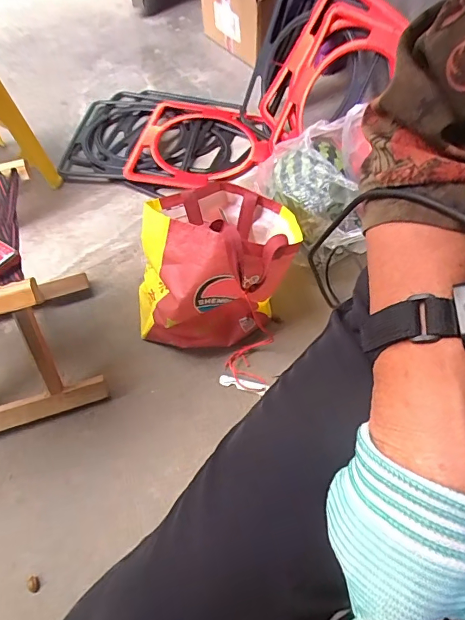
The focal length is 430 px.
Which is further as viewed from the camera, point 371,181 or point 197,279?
point 197,279

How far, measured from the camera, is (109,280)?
0.886m

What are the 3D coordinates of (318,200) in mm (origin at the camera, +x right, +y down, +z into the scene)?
(148, -189, 739)

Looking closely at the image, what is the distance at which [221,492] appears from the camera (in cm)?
27.2

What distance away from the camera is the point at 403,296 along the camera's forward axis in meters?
0.247

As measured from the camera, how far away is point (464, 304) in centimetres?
22.5

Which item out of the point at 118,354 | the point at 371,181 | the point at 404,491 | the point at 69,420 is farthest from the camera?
the point at 118,354

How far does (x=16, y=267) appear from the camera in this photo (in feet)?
1.674

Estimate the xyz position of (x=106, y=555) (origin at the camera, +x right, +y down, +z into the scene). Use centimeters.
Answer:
(-17.9, 34.9, 61.2)

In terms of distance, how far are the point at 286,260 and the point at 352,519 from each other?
0.494 meters

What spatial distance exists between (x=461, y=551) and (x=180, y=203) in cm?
66.4

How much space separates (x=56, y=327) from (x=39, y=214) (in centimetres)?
35.2

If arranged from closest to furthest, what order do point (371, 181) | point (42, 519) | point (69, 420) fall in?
1. point (371, 181)
2. point (42, 519)
3. point (69, 420)

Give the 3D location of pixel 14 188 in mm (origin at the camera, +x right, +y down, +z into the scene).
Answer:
(-310, -174, 614)

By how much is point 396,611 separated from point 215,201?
695 millimetres

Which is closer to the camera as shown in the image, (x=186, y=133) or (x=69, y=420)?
(x=69, y=420)

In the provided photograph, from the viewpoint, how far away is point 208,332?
0.746 m

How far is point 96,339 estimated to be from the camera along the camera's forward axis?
808 millimetres

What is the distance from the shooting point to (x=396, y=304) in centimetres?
24.6

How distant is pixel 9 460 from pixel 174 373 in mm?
295

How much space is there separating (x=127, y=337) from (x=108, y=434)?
0.614 feet

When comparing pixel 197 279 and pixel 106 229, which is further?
pixel 106 229

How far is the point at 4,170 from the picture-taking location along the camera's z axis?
60.9cm
